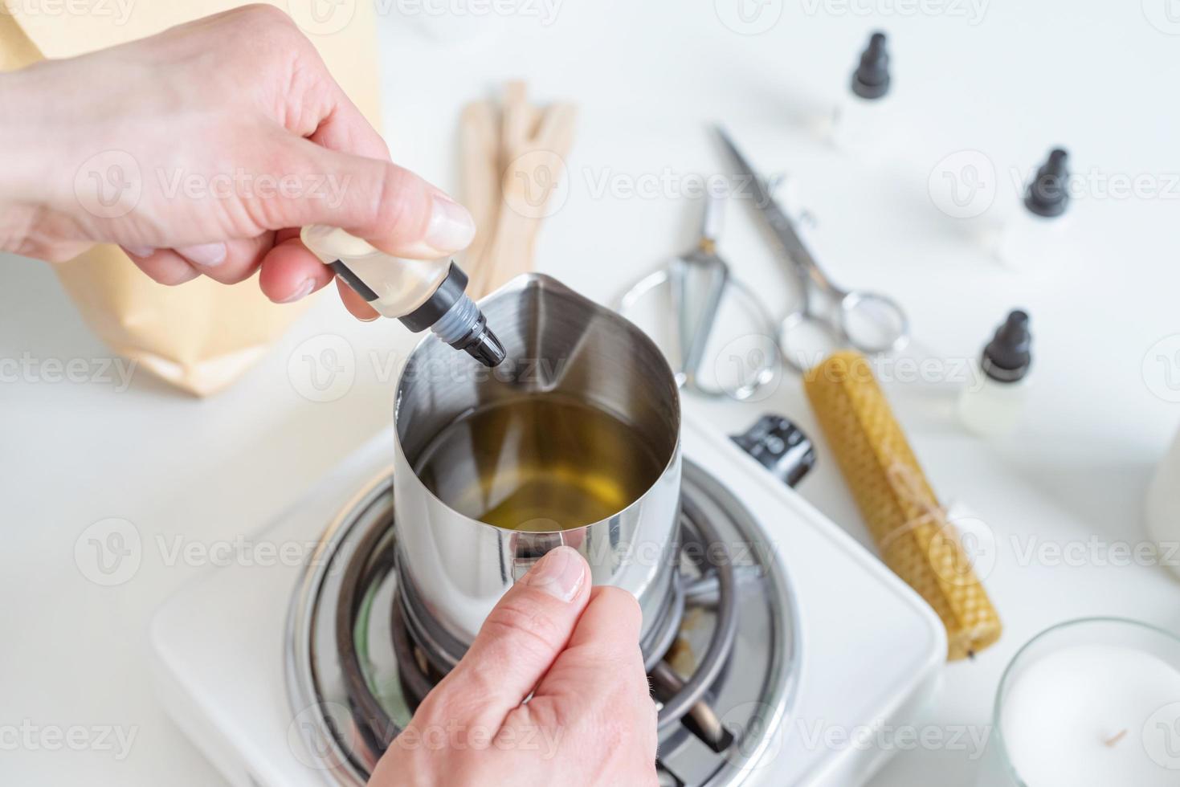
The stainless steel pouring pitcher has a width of 9.7 centimeters.
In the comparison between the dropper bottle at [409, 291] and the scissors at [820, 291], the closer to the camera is the dropper bottle.
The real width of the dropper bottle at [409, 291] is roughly 2.1 centimeters.
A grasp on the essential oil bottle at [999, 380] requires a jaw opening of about 2.0 centimeters.
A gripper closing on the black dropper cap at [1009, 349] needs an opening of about 1.8 centimeters.
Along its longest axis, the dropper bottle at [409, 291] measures 7.4 centimeters.
